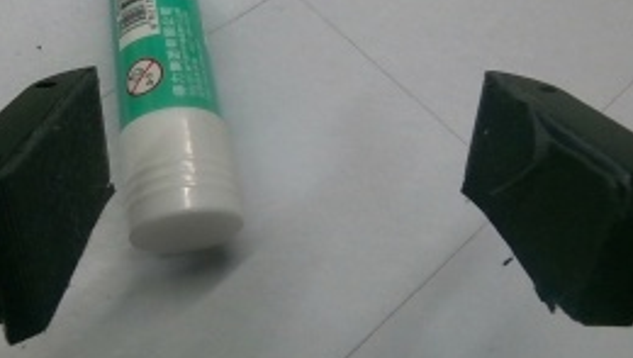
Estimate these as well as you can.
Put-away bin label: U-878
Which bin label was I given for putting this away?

U-878

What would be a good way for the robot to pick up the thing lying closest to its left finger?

Center the gripper over it first, then close gently around its rounded sides so it doesn't roll away.

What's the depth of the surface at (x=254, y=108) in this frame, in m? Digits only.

0.145

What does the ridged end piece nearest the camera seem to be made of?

Smooth, shiny plastic

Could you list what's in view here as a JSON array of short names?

["glue stick", "left gripper finger", "right gripper finger", "white surface with thin lines"]

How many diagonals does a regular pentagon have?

A regular pentagon has five diagonals.

